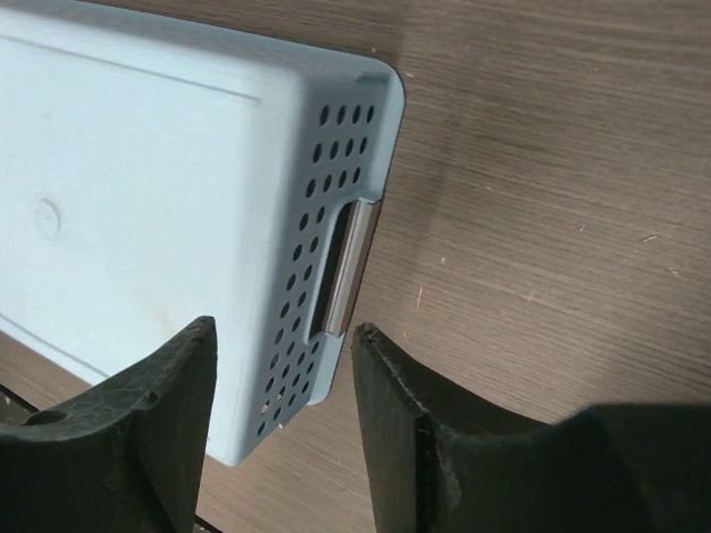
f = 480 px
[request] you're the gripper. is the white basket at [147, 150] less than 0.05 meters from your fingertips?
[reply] No
